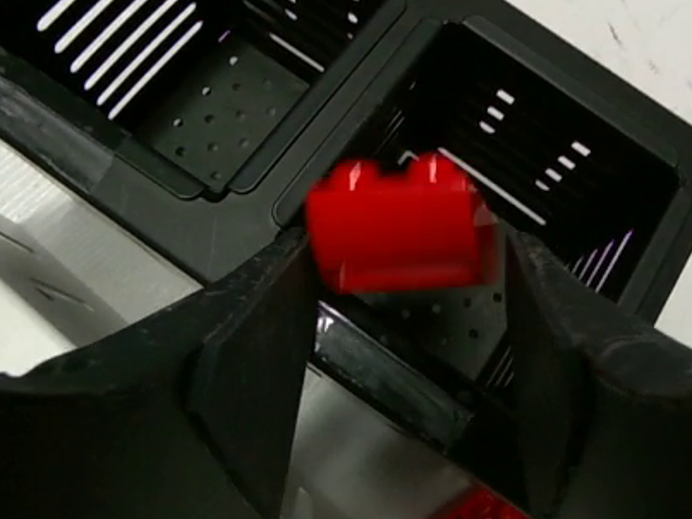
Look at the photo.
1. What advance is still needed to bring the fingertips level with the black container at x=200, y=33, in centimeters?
Roughly 12.6cm
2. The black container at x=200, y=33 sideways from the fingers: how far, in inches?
Left by 3.4in
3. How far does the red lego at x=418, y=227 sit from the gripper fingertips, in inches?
Roughly 0.7in
